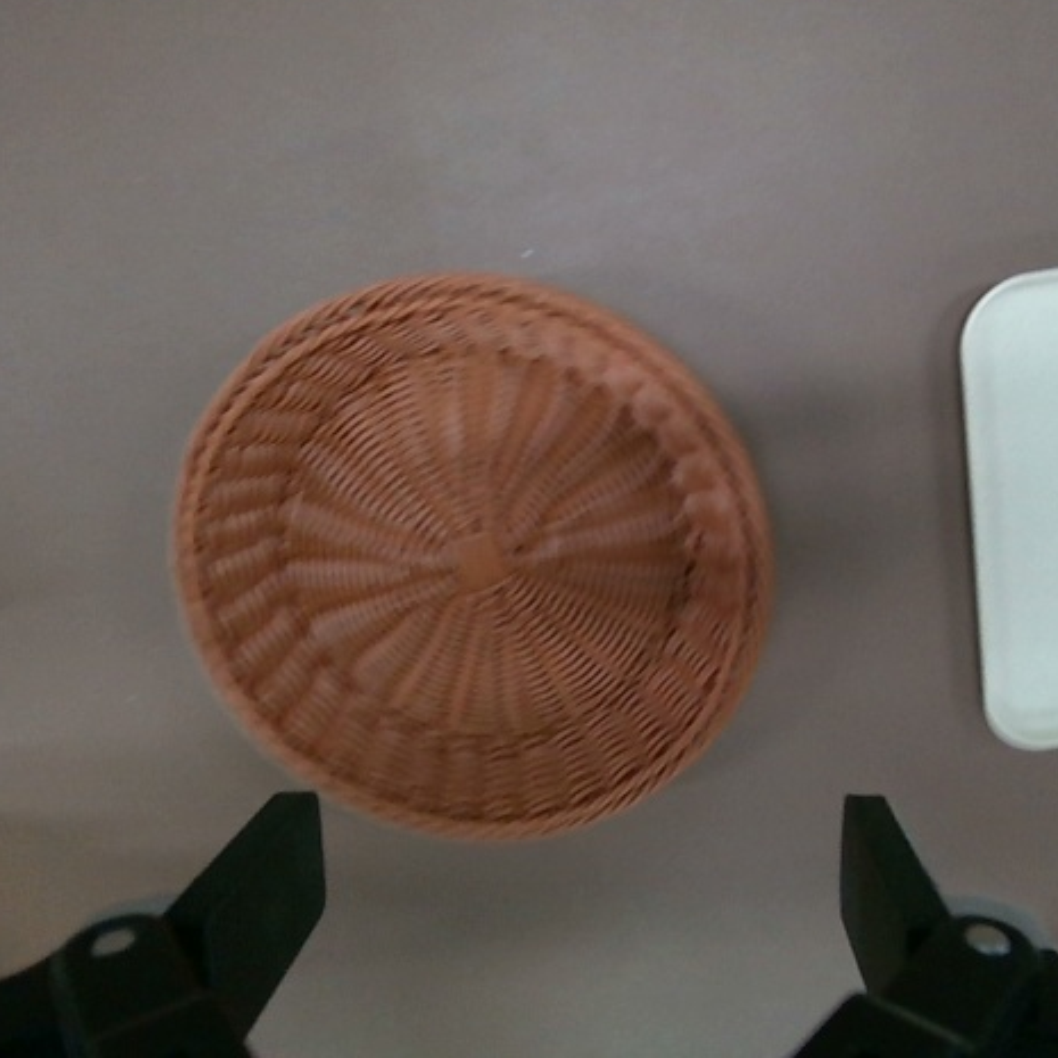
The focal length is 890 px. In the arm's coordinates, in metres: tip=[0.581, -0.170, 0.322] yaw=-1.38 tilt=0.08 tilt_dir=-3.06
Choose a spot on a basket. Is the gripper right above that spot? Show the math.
Basket: at (474, 533)
Where the gripper would land: (632, 482)
Offset right in the image ≈ -0.086 m
Offset up in the image ≈ -0.028 m
Image right, in the arm's axes = (cos(yaw), sin(yaw)) = (cos(-1.38), sin(-1.38)) = (0.190, -0.982)
Image up, in the arm's axes = (-sin(yaw), cos(yaw)) = (0.982, 0.190)
Move = offset right · image right + offset up · image up = -0.086 · (0.190, -0.982) + (-0.028) · (0.982, 0.190) = (-0.044, 0.079) m
Goal = tip + move = (0.581, -0.170) + (-0.044, 0.079) = (0.537, -0.091) m
Distance to move = √((-0.044)² + 0.079²) = 0.090 m
Lined up (within 0.02 m)? 0.090 ≥ 0.02, so no
